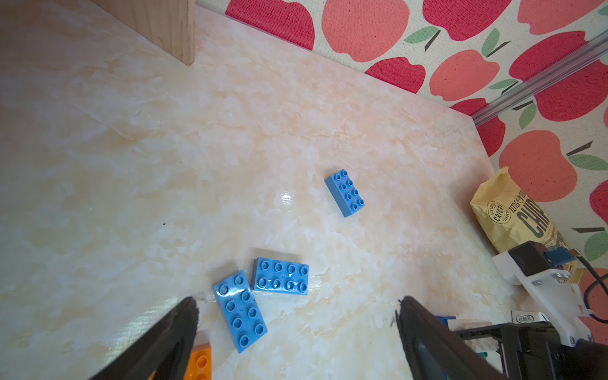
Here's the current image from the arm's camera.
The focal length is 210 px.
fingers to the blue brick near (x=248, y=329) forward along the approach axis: 6.5 cm
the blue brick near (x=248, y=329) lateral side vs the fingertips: left
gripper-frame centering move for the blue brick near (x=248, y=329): left: 5.2 cm, then down: 12.5 cm
